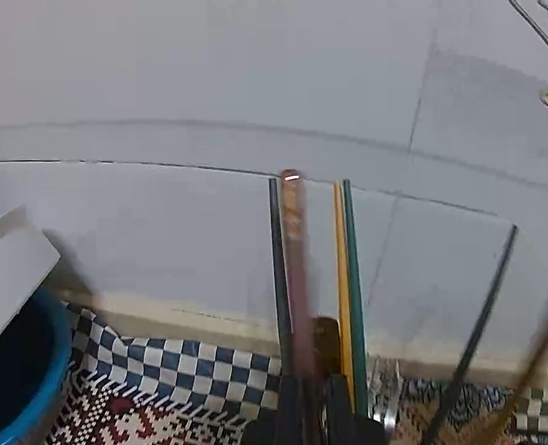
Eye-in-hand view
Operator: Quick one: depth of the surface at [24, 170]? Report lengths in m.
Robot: 0.269 meters
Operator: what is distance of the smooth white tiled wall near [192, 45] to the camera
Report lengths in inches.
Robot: 8.2 inches
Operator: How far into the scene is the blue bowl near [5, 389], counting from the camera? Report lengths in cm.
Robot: 22.1 centimeters
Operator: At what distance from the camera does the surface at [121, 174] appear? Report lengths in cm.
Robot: 25.8 centimeters
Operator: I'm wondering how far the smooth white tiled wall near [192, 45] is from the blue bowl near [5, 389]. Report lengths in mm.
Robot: 273 millimeters
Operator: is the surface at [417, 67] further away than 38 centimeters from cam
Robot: No
